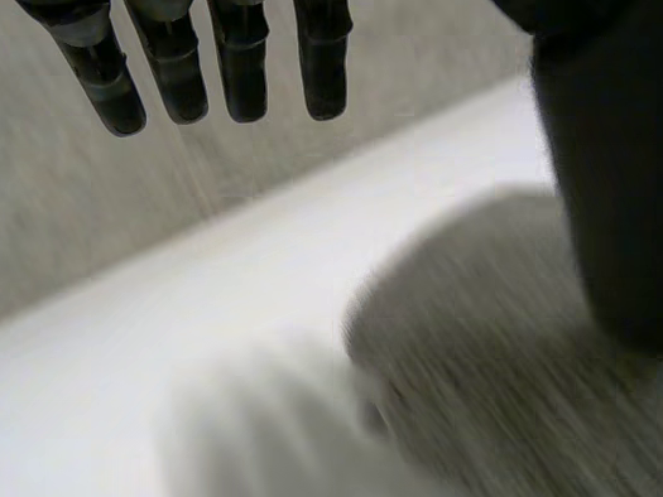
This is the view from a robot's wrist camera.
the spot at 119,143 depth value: 24.4 inches.
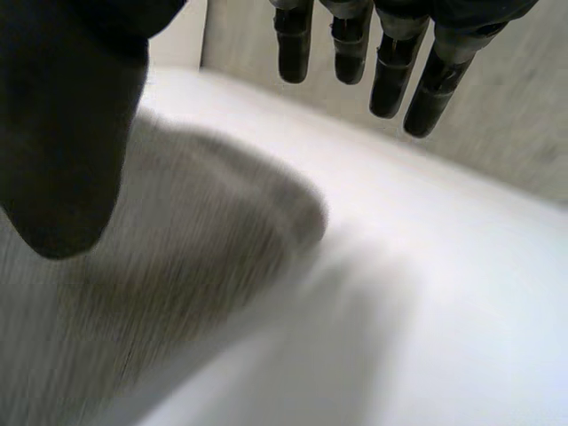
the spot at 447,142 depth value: 24.5 inches.
